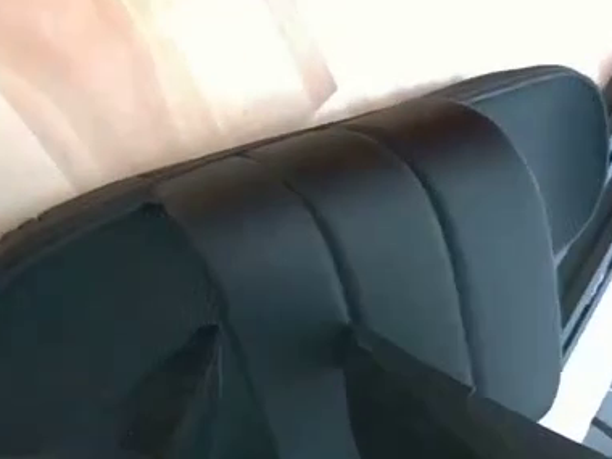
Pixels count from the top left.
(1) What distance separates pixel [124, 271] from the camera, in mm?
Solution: 116mm.
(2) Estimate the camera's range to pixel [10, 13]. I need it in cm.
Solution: 11.3cm.
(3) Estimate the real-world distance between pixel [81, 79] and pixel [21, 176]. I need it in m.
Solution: 0.028m.
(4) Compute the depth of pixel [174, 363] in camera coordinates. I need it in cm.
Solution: 8.3cm.
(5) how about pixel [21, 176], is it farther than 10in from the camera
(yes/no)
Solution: No.
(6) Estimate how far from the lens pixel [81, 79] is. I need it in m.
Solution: 0.125m.
